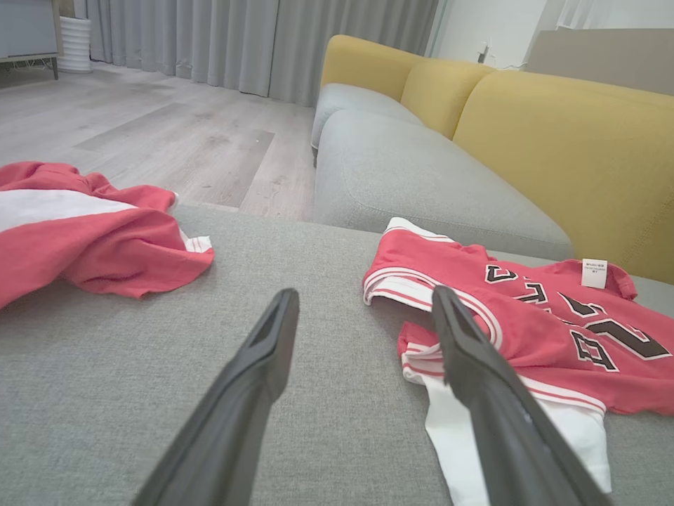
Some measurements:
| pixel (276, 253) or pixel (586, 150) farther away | pixel (586, 150) |
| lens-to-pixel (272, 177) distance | 63.9 inches |
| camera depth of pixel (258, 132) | 89.1 inches |
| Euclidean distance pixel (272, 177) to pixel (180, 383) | 58.4 inches |
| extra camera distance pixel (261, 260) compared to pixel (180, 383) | 5.2 inches |
